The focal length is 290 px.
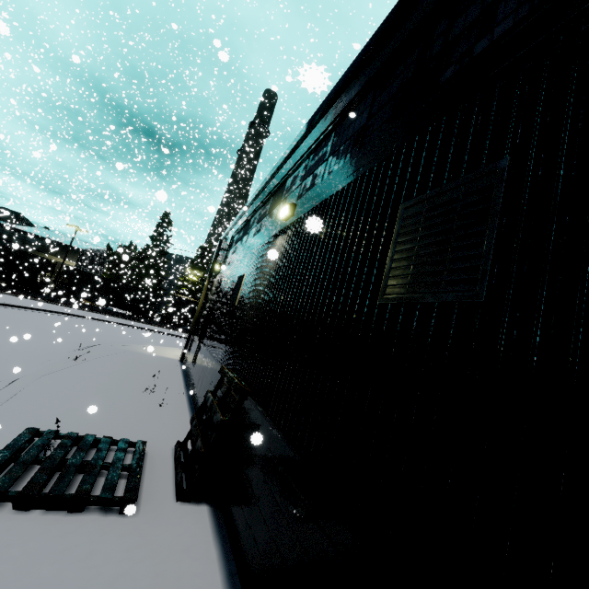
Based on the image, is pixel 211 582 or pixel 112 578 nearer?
pixel 112 578

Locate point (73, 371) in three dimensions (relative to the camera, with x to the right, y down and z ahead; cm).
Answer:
(-727, 253, 968)

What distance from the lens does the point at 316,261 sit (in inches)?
172

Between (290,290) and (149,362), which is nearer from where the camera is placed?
(290,290)

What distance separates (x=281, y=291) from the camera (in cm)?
537

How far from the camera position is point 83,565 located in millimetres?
3105

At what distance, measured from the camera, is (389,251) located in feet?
9.15

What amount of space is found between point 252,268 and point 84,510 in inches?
228

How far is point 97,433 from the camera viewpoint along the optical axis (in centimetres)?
604

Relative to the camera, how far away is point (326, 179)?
16.7ft

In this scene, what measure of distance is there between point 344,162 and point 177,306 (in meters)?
45.3

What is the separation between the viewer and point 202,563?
3.55 meters

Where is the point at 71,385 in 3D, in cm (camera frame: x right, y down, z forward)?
(-635, 258, 838)

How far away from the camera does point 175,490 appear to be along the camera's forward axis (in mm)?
4809

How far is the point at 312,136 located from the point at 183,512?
7.59 metres

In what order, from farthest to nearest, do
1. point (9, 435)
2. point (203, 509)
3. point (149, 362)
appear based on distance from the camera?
point (149, 362), point (9, 435), point (203, 509)

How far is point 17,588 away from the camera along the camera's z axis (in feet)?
8.88

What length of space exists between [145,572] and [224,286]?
9.35m

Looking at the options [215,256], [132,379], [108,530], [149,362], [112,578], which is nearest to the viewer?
[112,578]

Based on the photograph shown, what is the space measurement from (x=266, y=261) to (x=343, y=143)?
3021 millimetres

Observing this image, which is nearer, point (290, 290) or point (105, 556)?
point (105, 556)

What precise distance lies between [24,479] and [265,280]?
16.2ft

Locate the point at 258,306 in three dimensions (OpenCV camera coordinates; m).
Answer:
(-0.80, 0.25, 6.45)
